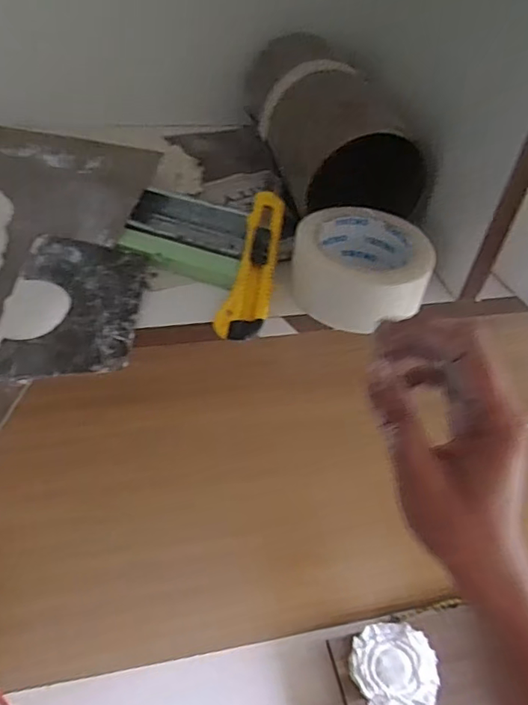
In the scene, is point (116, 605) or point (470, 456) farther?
point (116, 605)

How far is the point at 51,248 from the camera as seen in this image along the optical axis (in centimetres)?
44.2

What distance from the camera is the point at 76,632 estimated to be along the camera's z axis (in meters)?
1.048

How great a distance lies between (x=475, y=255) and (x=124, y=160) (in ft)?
1.061

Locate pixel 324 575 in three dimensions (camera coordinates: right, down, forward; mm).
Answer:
(117, 429, 1044)

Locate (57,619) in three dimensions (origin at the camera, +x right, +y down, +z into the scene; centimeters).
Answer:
(-39.5, 50.9, 103.7)

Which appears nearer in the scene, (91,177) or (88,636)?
(91,177)

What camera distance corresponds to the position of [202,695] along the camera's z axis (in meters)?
1.174

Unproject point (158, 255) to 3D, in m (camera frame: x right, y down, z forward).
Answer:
(-0.087, -0.080, 0.452)

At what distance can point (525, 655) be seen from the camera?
1.003 feet

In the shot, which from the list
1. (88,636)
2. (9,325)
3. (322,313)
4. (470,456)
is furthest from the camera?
(88,636)

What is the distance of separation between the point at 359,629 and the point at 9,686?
28.85 inches

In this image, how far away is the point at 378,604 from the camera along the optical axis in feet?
3.379

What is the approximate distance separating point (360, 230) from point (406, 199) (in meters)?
0.046

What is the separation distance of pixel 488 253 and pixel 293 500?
67.8cm

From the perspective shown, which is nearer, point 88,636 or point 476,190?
point 476,190

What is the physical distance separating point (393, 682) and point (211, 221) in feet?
3.641

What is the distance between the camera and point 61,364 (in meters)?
0.375

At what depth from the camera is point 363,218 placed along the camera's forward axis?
1.522 ft

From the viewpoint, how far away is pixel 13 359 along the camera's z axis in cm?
37.1

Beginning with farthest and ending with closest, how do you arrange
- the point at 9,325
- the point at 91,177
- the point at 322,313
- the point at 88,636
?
1. the point at 88,636
2. the point at 91,177
3. the point at 322,313
4. the point at 9,325

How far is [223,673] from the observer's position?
1.198m

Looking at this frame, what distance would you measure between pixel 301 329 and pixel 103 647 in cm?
93.0
